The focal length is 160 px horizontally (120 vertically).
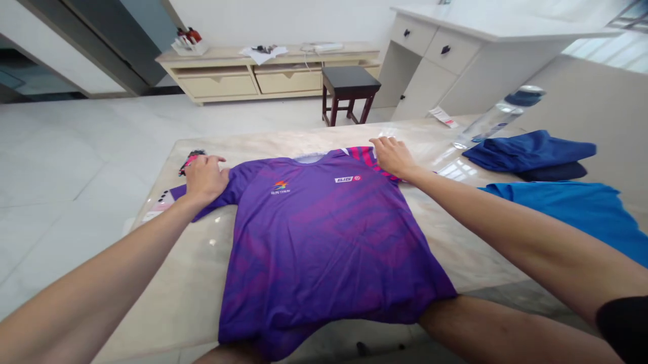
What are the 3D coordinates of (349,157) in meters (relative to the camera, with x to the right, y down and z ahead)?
(0.091, -0.107, 0.507)

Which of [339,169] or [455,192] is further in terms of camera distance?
[339,169]

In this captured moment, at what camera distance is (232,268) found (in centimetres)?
32.5

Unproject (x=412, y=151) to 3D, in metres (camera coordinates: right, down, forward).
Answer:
(0.359, -0.163, 0.620)

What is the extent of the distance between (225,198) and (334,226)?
297 mm

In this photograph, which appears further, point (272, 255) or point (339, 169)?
point (339, 169)

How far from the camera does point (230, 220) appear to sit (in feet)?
1.27

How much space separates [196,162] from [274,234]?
11.67 inches

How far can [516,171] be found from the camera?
45.2cm

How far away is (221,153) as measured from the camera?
1.799 feet

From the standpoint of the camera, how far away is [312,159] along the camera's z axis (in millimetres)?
507

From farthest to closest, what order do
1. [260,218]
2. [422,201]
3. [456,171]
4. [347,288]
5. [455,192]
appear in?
[456,171]
[422,201]
[260,218]
[347,288]
[455,192]

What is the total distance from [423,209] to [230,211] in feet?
1.66

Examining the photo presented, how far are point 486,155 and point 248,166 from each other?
76.2cm

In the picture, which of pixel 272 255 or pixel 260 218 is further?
pixel 260 218

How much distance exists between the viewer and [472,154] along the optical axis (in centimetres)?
53.6

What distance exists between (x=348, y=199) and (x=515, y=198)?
1.252 feet

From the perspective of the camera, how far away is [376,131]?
25.43 inches

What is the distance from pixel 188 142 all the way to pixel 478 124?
1.02 metres

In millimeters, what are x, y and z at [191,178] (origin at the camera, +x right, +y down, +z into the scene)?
(-292, -13, 356)

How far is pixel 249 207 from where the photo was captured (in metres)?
0.41

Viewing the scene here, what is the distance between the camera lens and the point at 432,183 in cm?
30.7

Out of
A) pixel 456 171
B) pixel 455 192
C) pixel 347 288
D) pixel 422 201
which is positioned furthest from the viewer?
pixel 456 171
